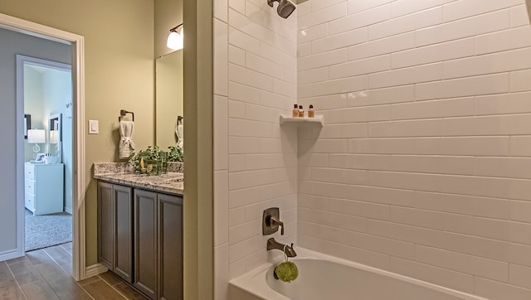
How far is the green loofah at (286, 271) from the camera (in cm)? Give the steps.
Edge pixels: (273, 271), (298, 271)
Real size: about 13.2 cm
Size in the image = 298 - 273 = 25 px
Focal length: about 280 px
Distance from the camera = focal length * real size / size in the image = 280 * 13.2 / 25 = 147.8 cm
